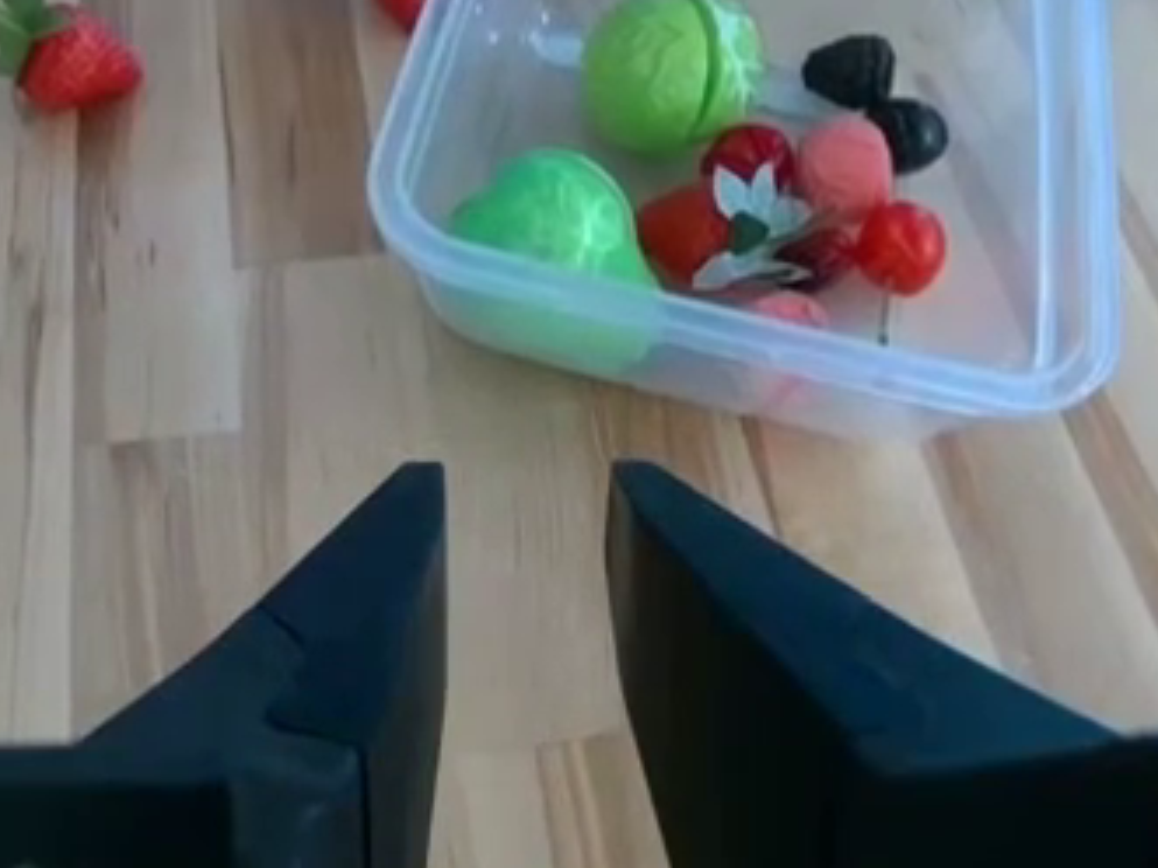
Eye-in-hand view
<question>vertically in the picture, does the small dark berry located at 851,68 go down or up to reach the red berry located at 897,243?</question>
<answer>Down</answer>
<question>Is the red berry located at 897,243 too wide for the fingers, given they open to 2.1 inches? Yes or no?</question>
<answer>No</answer>
